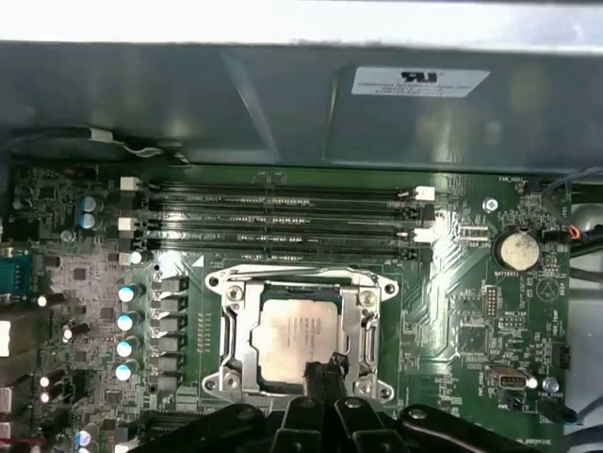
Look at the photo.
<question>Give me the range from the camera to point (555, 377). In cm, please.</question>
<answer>20.0 centimeters</answer>
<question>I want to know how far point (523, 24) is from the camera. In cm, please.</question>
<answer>7.6 centimeters</answer>
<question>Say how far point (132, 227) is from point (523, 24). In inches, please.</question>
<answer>7.0 inches</answer>
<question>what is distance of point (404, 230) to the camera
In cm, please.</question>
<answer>19.8 centimeters</answer>
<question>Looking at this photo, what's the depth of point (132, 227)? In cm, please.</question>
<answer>18.8 centimeters</answer>
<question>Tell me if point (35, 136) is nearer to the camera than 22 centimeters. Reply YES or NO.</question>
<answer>YES</answer>
